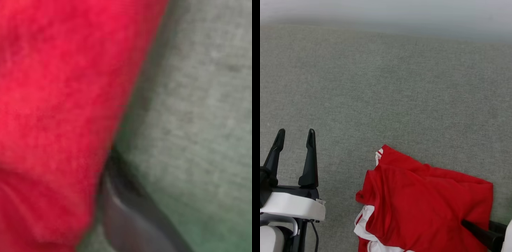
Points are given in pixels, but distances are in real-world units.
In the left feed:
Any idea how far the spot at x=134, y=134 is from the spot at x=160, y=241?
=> 2.9 centimeters.
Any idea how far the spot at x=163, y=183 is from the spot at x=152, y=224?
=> 1.6 centimeters.
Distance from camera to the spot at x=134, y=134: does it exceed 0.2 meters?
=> Nope.
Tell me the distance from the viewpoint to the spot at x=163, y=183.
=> 9.2 centimeters.
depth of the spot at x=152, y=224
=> 7.7 centimeters.
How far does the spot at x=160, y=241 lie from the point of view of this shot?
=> 7.5 centimeters.
